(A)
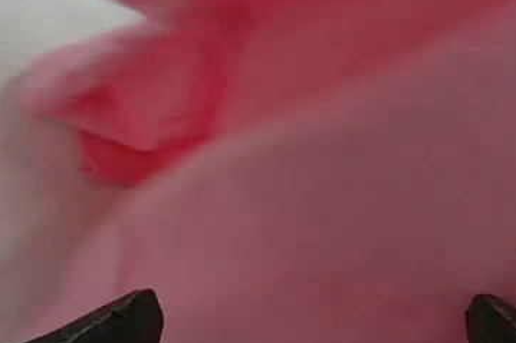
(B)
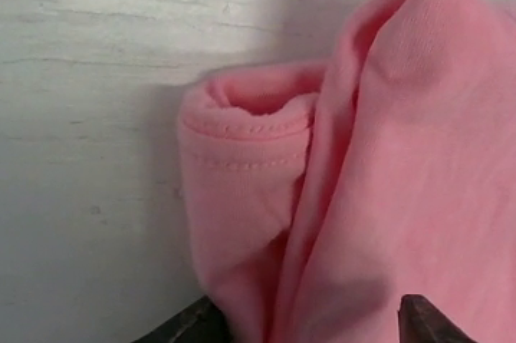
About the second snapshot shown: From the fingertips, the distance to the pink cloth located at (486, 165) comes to 6.4 cm.
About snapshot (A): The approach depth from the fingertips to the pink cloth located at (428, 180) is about 3.5 cm.
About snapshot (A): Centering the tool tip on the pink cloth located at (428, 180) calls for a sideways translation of 3.3 cm to the right.
